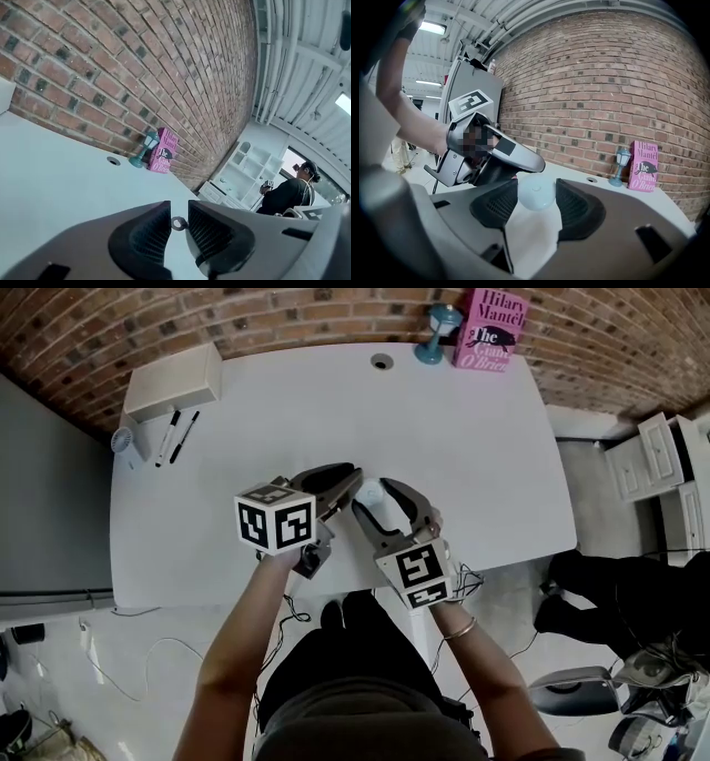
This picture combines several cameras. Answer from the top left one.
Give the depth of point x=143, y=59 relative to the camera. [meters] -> 0.362 meters.
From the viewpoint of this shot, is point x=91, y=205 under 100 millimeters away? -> No
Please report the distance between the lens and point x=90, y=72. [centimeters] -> Depth: 27.1 centimeters.
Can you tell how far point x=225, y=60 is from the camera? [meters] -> Approximately 0.682 meters.
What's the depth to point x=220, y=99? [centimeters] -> Roughly 91.3 centimeters from the viewpoint.
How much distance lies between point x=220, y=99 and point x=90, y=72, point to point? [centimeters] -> About 94.4 centimeters apart.
